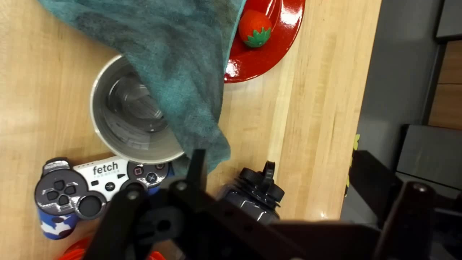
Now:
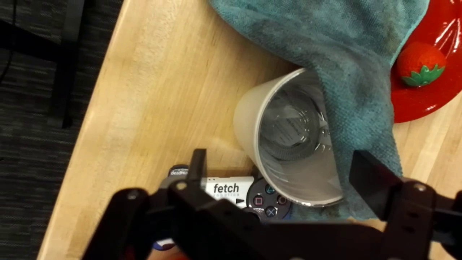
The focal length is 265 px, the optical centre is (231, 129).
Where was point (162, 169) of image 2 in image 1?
[41, 167]
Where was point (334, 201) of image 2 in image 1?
[179, 155]
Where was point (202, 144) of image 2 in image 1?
[77, 134]
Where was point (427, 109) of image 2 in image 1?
[269, 64]
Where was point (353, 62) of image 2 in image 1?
[162, 42]
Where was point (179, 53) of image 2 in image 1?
[24, 52]
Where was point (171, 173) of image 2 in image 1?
[45, 168]
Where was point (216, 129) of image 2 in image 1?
[88, 117]
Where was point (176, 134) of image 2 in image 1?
[46, 131]
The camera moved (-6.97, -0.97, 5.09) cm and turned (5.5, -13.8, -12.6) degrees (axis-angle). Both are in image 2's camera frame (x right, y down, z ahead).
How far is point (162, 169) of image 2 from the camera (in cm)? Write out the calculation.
Match in image 1: (41, 167)
Lens distortion: small
Corrected for the turn = (41, 167) rotated by (-5.5, 13.8, 12.6) degrees = (117, 155)
Parallax in x = 117 - 162 = -45 px
Pixels from centre = 117 - 231 = -114 px
Depth = (focal length * move right - pixels from centre * move ahead) / parallax = (265 * (-6.97) - (-114) * 5.09) / (-45) = (-1847.05 - (-580.26)) / (-45) = -1266.79 / (-45) = 28.2 cm
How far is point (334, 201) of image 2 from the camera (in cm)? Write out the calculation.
Match in image 1: (179, 155)
Lens distortion: small
Corrected for the turn = (179, 155) rotated by (-5.5, 13.8, 12.6) degrees = (236, 175)
Parallax in x = 236 - 334 = -98 px
Pixels from centre = 236 - 231 = 5 px
Depth = (focal length * move right - pixels from centre * move ahead) / parallax = (265 * (-6.97) - 5 * 5.09) / (-98) = (-1847.05 - 25.45) / (-98) = -1872.5 / (-98) = 19.1 cm
